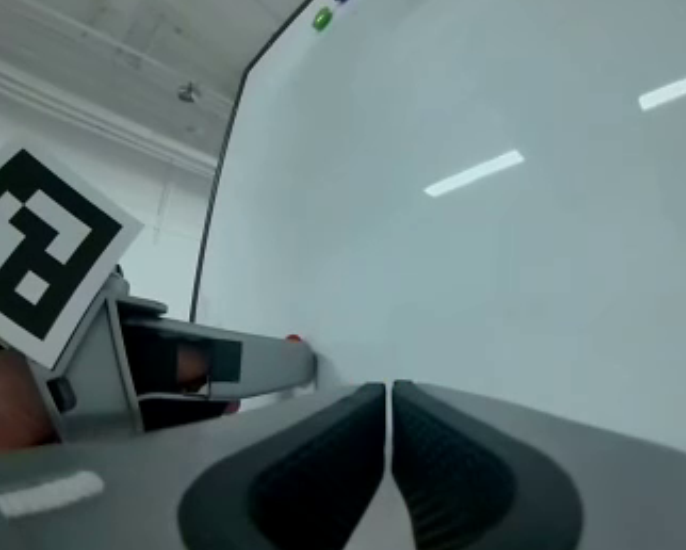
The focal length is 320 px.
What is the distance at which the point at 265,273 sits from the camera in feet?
0.908

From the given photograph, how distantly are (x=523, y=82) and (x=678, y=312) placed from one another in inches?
4.55

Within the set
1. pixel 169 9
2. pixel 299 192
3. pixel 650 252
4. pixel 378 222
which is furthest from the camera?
pixel 169 9

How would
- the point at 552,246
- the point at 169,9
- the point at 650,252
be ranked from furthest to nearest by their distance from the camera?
the point at 169,9
the point at 552,246
the point at 650,252

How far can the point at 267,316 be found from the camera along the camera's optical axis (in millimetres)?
260

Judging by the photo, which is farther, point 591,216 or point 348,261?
point 348,261

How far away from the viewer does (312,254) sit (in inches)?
8.87

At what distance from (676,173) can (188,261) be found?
10.652 feet

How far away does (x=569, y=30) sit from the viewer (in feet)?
0.319

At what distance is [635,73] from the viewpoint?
3.04 inches

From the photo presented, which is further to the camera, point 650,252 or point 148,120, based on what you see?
point 148,120

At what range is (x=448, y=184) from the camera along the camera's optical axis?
0.472ft

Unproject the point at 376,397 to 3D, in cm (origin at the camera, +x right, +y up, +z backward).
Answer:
(1.0, -4.0, -10.3)

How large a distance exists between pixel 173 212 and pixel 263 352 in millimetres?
3198

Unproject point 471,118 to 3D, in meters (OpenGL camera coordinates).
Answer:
(0.063, 0.076, -0.137)

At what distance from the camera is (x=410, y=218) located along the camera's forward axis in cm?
16.0

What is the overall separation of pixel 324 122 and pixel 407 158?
0.369ft

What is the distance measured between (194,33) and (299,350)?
329.7 centimetres

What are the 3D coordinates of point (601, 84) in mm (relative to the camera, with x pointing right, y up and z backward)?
(102, 73, -88)

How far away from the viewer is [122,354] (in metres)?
0.113

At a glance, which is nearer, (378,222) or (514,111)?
(514,111)

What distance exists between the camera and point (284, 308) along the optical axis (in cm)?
24.2

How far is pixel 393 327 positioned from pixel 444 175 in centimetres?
7.9
